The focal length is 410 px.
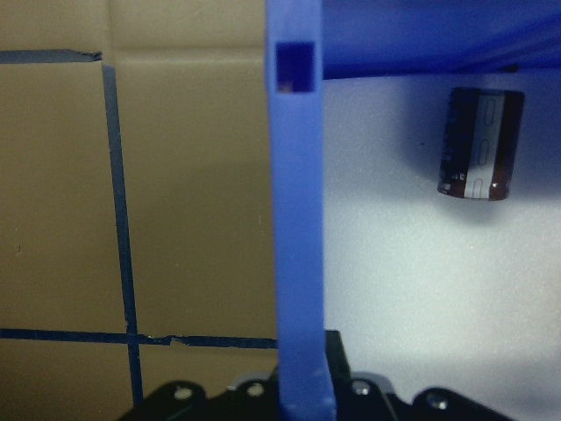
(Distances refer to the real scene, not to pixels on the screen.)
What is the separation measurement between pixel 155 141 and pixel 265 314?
16.9 centimetres

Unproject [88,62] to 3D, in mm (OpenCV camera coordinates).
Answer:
(-152, -115, 315)

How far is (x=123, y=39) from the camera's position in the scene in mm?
310

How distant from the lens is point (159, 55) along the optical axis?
310 millimetres

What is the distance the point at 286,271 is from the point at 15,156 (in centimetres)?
33.6

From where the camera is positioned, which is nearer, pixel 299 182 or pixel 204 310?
pixel 299 182

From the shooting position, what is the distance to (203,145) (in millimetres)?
321

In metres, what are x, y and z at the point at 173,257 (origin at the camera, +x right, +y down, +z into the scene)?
(-0.093, 0.040, 0.342)

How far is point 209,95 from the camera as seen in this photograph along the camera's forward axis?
1.026ft

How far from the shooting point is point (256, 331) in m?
0.35

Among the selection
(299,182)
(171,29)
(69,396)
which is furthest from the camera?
(69,396)

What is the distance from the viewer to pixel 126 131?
323 millimetres

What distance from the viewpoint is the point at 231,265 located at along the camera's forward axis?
339 millimetres

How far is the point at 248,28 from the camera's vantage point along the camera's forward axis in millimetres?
301

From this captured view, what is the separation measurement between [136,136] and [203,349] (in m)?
0.19

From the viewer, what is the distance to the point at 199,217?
1.092 ft

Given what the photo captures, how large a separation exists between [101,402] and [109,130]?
0.25 meters

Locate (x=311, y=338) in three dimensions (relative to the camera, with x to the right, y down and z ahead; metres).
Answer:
(0.006, 0.030, 0.094)

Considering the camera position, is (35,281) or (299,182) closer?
(299,182)

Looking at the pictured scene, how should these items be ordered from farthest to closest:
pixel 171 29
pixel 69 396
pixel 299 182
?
pixel 69 396 → pixel 171 29 → pixel 299 182

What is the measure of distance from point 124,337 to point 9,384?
0.425 feet

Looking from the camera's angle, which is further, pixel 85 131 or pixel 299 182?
pixel 85 131

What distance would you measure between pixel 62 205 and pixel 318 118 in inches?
12.66
